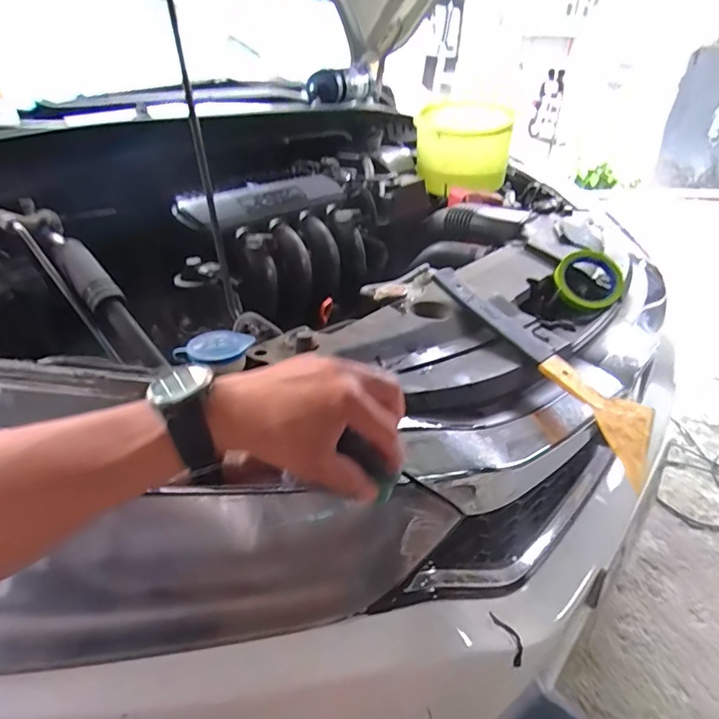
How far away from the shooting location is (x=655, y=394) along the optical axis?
3.095ft

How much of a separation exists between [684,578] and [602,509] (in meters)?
0.753

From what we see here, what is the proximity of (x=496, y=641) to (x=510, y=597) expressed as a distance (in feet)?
0.246

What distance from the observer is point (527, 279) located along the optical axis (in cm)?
74.5

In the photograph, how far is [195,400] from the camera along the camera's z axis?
1.132 feet

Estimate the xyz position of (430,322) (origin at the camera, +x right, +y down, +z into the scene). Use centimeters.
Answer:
(8.4, -4.4, 59.3)

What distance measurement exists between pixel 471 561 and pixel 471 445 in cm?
14.4

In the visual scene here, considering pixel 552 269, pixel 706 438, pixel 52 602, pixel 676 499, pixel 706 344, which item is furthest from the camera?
pixel 706 344

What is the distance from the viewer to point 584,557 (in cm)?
64.9

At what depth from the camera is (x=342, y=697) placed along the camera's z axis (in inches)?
17.48

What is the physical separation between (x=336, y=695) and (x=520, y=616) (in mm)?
222

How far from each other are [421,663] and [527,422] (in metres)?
0.257

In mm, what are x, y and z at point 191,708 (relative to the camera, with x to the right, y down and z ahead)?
(-133, 276, 398)

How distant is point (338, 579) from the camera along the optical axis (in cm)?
46.7

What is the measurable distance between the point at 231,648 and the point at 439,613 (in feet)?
0.639

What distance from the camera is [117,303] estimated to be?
2.011 feet

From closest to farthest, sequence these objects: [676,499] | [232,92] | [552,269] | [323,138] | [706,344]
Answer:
1. [552,269]
2. [232,92]
3. [323,138]
4. [676,499]
5. [706,344]

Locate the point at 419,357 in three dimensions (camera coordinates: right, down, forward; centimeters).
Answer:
(6.5, -0.2, 54.6)

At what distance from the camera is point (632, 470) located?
0.487 m

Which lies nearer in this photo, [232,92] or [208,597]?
[208,597]

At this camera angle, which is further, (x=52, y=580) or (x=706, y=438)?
(x=706, y=438)

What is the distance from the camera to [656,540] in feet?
4.289

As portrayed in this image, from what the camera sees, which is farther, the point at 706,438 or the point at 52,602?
the point at 706,438
